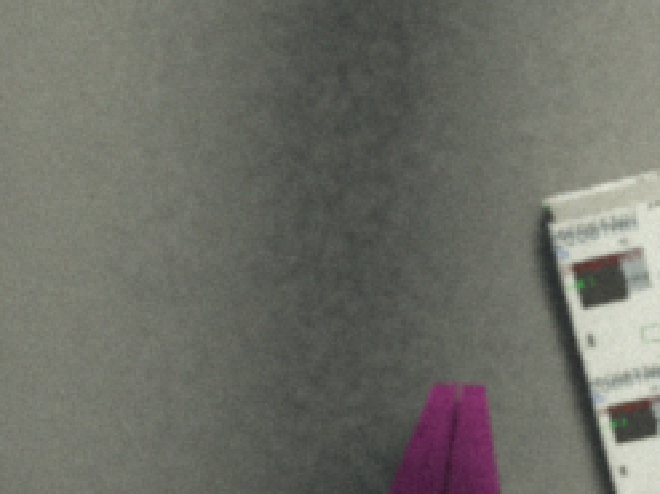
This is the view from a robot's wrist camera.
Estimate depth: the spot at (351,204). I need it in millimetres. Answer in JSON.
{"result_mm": 277}
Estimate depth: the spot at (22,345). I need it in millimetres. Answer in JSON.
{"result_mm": 335}
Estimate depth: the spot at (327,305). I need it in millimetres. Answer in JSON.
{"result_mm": 298}
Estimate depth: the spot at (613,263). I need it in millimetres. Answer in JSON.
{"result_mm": 235}
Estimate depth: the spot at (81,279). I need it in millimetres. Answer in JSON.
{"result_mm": 315}
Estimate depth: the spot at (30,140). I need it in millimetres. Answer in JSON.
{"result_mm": 294}
